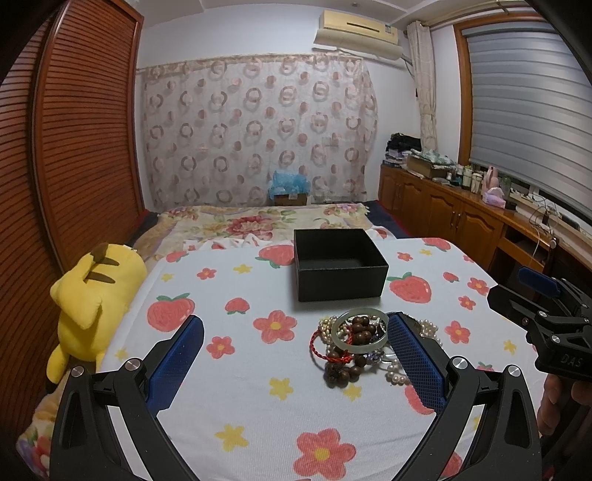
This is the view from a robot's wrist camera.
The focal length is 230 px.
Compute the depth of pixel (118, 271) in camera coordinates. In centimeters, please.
50.6 centimeters.

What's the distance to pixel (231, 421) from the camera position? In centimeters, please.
16.6 centimeters.

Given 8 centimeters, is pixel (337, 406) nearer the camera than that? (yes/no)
No.

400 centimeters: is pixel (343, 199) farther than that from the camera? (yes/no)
No.

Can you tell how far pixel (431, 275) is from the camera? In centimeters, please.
37.2 centimeters.

